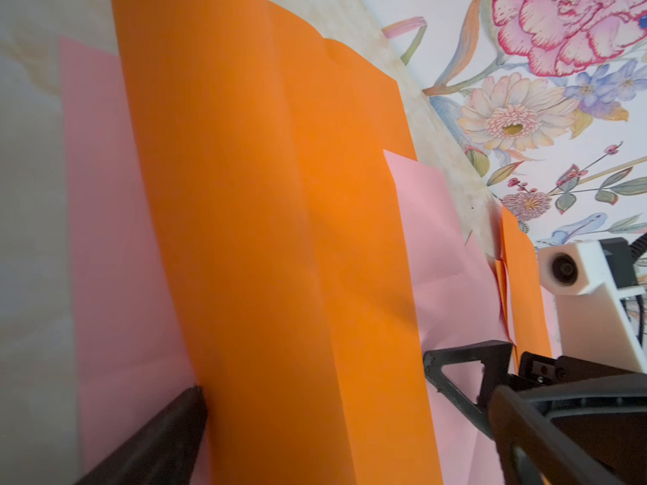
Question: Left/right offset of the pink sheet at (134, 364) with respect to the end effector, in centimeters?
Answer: left 7

